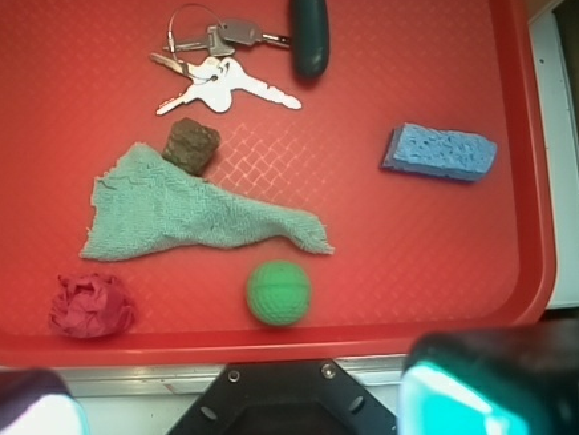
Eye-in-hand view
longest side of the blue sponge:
3 inches.
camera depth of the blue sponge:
13 inches.
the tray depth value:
13 inches.
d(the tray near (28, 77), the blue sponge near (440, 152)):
13 inches.
